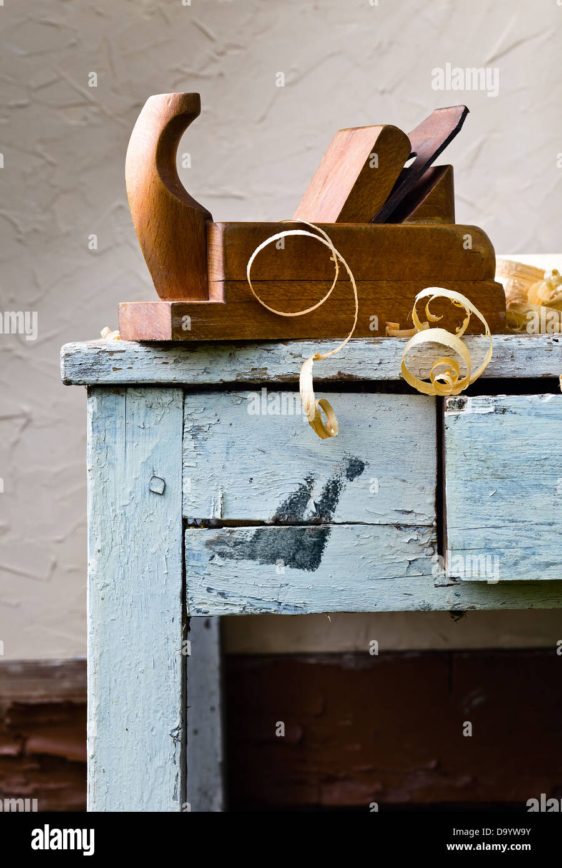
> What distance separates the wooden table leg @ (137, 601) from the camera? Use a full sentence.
In camera coordinates, the wooden table leg @ (137, 601) has a depth of 67.8 cm.
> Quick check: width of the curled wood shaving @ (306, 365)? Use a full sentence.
The curled wood shaving @ (306, 365) is roughly 5.7 cm across.
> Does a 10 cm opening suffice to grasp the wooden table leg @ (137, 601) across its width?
Yes.
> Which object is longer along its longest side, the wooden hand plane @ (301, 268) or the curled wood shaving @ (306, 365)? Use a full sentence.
Measured along its longest side, the larger of the wooden hand plane @ (301, 268) and the curled wood shaving @ (306, 365) is the wooden hand plane.
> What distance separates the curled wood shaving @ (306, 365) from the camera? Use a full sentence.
The camera sees the curled wood shaving @ (306, 365) at a depth of 65.0 cm.
